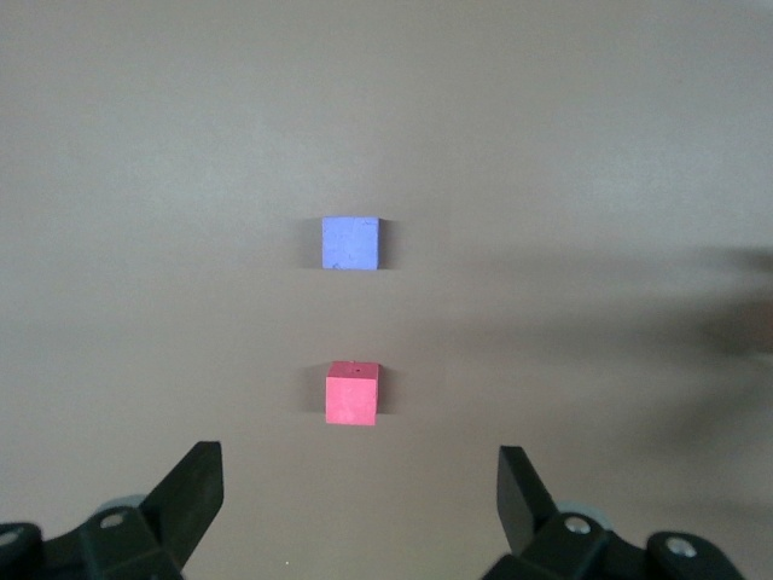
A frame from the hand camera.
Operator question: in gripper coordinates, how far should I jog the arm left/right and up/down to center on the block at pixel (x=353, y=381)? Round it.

It's 0.03 metres to the left and 0.07 metres down.

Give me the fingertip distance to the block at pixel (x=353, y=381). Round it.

Estimated at 0.40 metres.

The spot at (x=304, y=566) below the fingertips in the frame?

Yes.

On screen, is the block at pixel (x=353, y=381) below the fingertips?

No.

